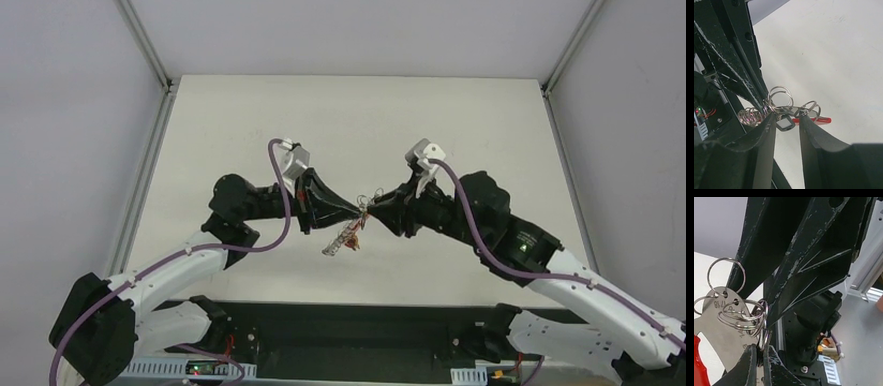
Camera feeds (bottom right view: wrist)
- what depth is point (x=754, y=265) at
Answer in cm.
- About 17.2cm.
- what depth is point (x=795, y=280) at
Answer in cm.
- About 16.3cm.
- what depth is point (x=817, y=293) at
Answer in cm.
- About 18.3cm.
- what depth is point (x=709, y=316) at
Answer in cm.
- About 16.8cm.
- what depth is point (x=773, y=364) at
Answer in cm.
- About 10.9cm.
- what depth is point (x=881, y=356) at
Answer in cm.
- About 64.4cm.
